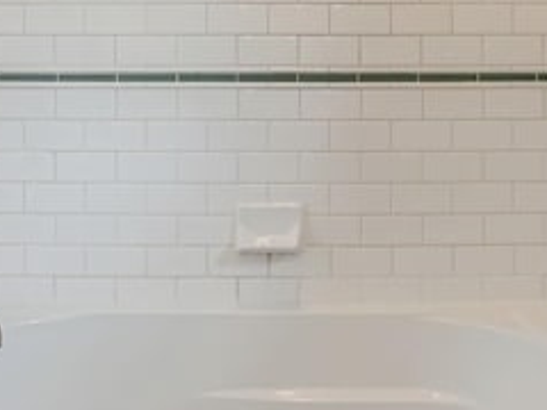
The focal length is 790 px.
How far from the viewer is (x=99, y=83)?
2.23 m

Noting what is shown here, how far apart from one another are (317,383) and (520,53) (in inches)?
42.7

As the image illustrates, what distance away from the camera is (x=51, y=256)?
230 cm

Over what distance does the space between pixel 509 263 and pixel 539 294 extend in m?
0.12

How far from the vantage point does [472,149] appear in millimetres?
2217

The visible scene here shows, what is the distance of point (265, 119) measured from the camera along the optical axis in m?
2.21

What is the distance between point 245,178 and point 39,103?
619 millimetres

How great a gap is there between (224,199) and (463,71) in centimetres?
77

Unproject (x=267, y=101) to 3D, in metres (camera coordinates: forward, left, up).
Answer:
(2.21, 0.01, 0.29)

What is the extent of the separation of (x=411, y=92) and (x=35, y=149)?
3.53 ft

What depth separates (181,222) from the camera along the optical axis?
7.43 ft

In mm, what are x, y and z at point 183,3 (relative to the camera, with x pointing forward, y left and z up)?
(2182, 252, 569)

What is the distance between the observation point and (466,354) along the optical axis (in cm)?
215

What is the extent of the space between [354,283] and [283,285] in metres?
0.20

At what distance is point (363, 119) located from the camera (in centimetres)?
221

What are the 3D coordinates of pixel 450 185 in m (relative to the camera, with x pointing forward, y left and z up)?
(2.23, -0.50, 0.06)

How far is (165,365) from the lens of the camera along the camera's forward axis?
2.25 m

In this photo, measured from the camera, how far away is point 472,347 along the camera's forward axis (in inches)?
83.8
